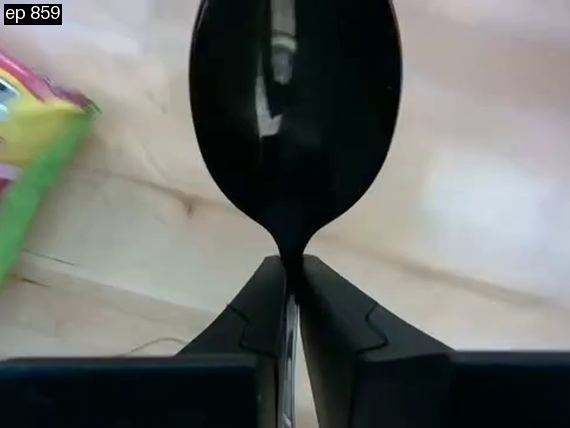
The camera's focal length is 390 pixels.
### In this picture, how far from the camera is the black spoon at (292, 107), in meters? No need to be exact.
0.09 m

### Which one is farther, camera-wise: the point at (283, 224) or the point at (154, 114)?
the point at (154, 114)

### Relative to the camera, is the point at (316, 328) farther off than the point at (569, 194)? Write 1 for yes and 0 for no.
0

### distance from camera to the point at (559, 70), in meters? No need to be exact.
0.14 m

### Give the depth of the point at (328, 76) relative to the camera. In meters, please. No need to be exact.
0.08 m

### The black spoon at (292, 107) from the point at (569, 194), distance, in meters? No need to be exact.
0.12 m

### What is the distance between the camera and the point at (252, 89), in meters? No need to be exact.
0.08 m

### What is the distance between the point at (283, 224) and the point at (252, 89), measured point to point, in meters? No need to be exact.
0.03 m

